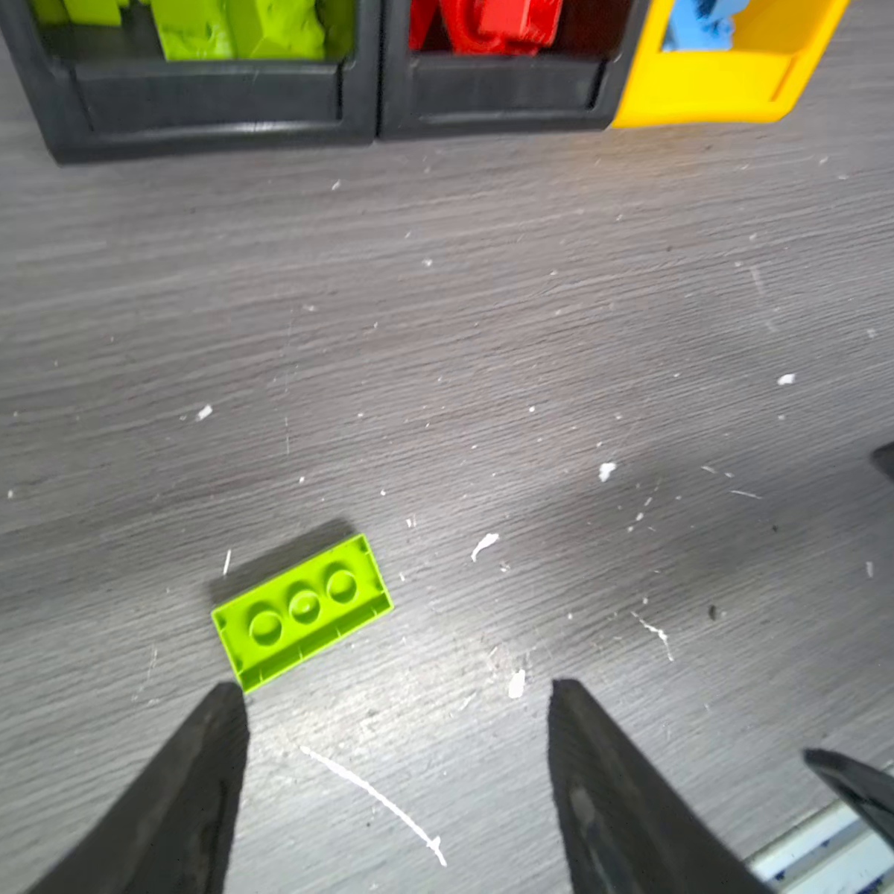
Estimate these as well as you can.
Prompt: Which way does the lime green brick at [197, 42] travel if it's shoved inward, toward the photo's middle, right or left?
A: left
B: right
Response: B

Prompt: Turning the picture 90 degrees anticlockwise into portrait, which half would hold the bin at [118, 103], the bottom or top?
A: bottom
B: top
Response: A

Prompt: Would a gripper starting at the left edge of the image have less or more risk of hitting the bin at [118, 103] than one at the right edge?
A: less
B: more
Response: B

